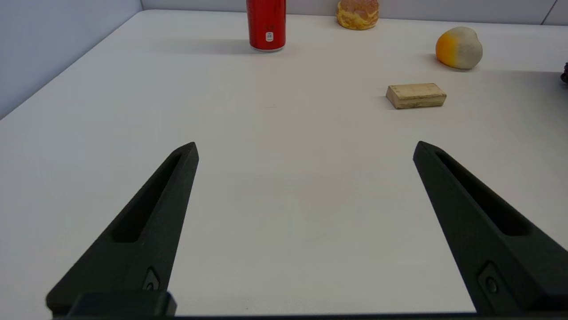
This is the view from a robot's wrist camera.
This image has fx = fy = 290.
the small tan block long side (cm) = 6.7
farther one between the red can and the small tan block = red can
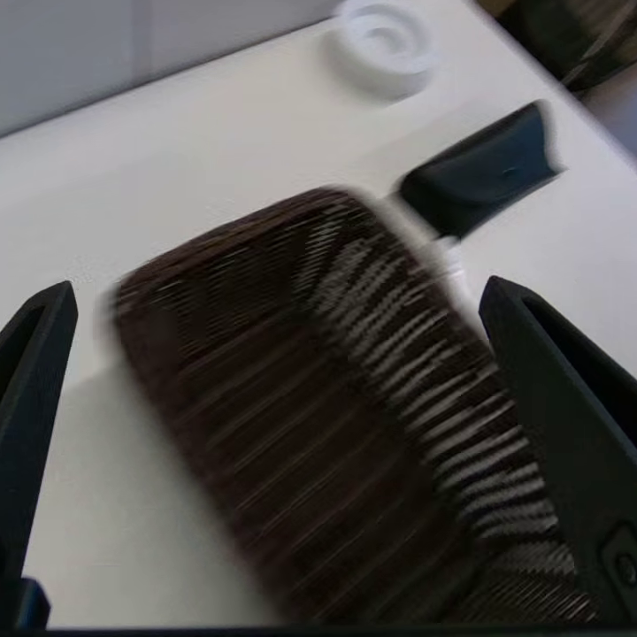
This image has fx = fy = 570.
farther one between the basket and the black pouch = black pouch
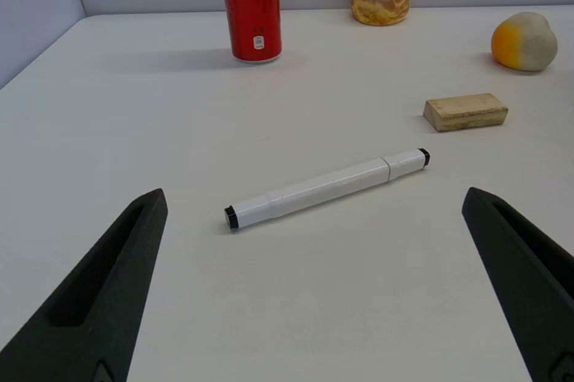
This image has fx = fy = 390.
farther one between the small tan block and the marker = small tan block
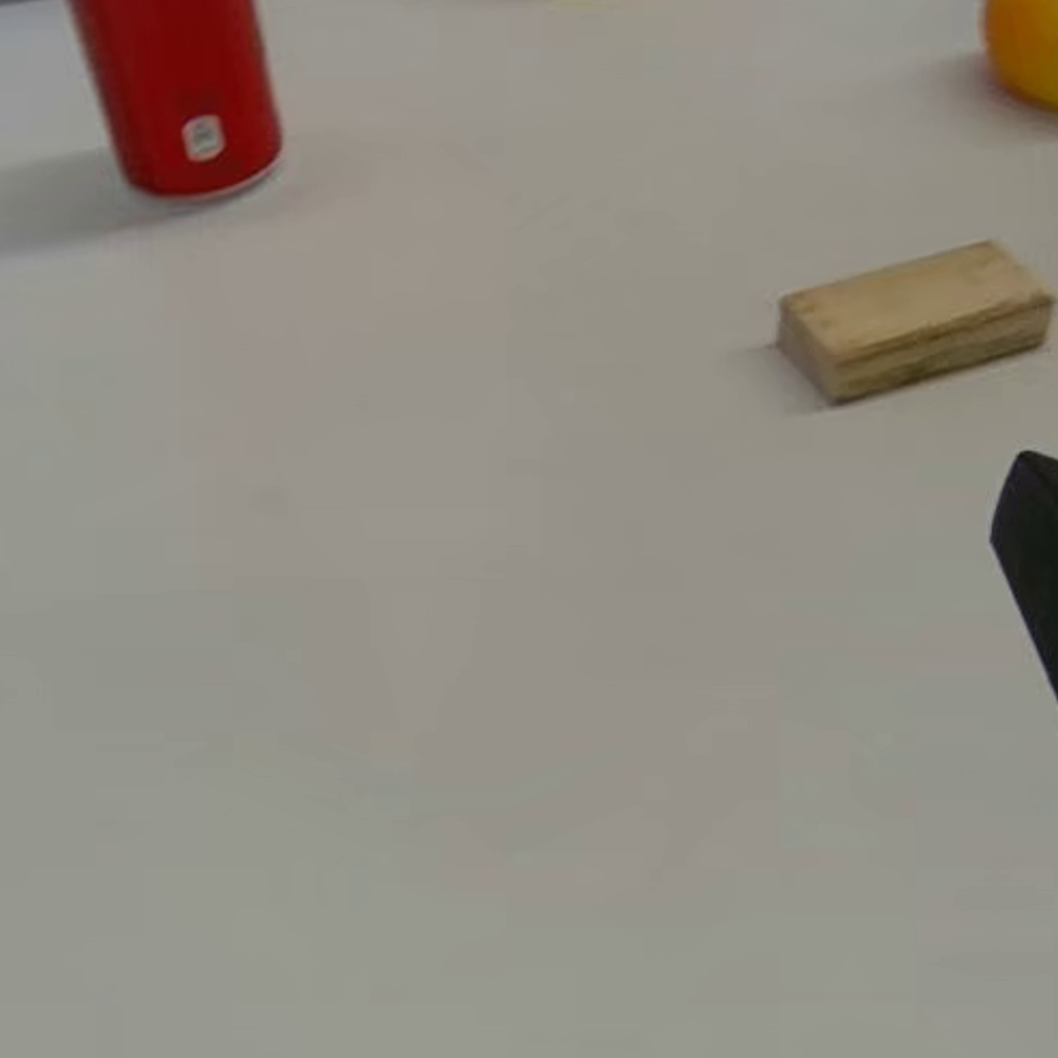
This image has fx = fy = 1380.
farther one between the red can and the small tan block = red can
